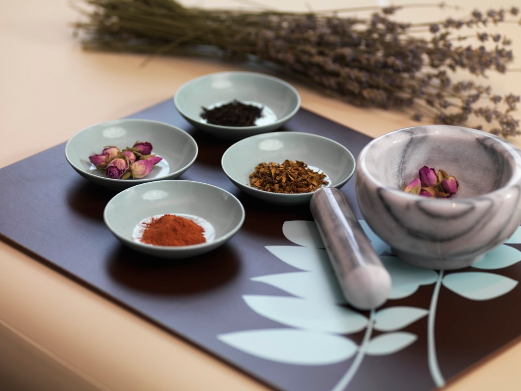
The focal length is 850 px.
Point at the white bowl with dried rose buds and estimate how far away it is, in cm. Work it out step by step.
Pixel: (130, 152)
Endpoints: (65, 154), (196, 150)
Size in pixels = √((196 - 65)² + (154 - 150)²) = 131 px
Real size ≈ 9.9 cm
Distance = focal length · real size / size in pixels = 850 · 9.9 / 131 = 64.2 cm
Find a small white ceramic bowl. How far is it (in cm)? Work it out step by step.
Pixel: (175, 203)
Endpoints: (103, 214), (244, 215)
Size in pixels = √((244 - 103)² + (215 - 214)²) = 141 px
Real size ≈ 9.5 cm
Distance = focal length · real size / size in pixels = 850 · 9.5 / 141 = 57.3 cm
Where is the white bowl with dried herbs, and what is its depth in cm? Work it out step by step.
Pixel: (287, 166)
Endpoints: (222, 166), (355, 165)
Size in pixels = √((355 - 222)² + (166 - 165)²) = 133 px
Real size ≈ 9.9 cm
Distance = focal length · real size / size in pixels = 850 · 9.9 / 133 = 63.3 cm
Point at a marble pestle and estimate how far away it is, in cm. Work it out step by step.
Pixel: (349, 251)
Endpoints: (320, 189), (377, 306)
Size in pixels = √((377 - 320)² + (306 - 189)²) = 130 px
Real size ≈ 7.9 cm
Distance = focal length · real size / size in pixels = 850 · 7.9 / 130 = 51.7 cm
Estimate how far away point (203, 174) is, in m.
0.641
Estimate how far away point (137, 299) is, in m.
0.513
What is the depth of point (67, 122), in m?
0.739
